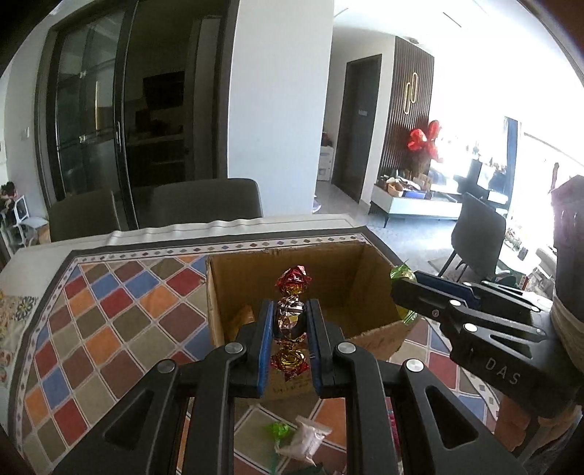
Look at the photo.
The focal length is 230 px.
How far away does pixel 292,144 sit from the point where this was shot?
The camera is 1.309 metres from pixel 292,144.
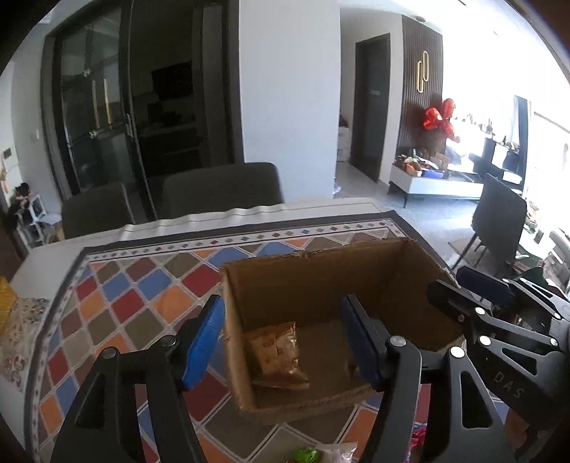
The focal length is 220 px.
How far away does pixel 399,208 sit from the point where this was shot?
The camera is 2.150 metres from pixel 399,208.
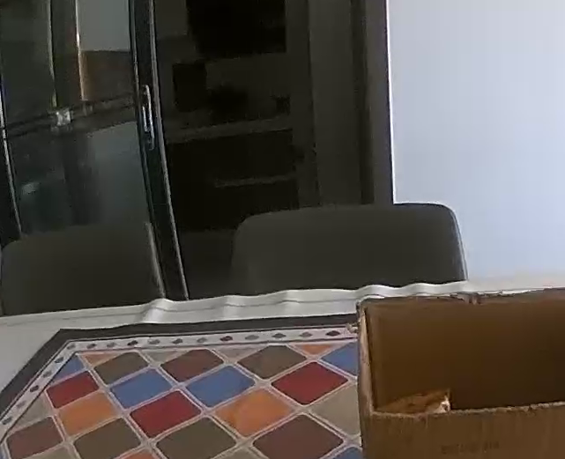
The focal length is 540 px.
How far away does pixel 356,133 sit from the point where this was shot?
The camera is 1.627 metres from pixel 356,133.
